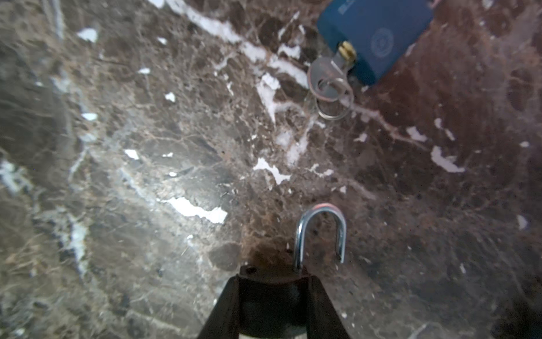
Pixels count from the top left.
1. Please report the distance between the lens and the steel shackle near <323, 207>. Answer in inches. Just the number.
3.9
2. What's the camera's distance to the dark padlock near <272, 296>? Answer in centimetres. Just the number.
8.0
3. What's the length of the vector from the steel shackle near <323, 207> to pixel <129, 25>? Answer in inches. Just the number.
4.9
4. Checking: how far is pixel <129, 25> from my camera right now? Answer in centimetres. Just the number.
9.5
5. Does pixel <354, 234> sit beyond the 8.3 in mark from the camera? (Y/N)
N
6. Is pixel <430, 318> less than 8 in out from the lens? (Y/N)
Y
